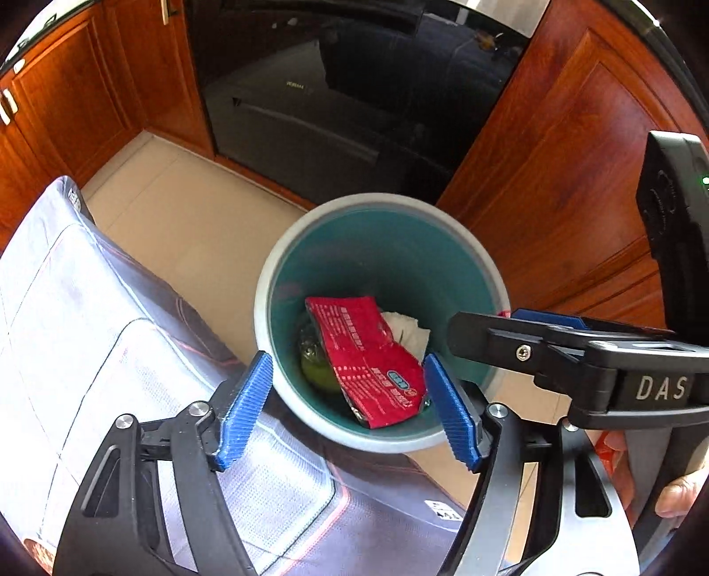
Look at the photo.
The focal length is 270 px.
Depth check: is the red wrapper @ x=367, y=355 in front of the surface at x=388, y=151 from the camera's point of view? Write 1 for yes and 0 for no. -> 1
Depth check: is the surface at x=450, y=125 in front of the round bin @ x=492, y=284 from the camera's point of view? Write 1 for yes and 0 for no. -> 0
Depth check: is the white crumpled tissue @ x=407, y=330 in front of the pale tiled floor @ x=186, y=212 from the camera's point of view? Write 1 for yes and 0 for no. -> 1
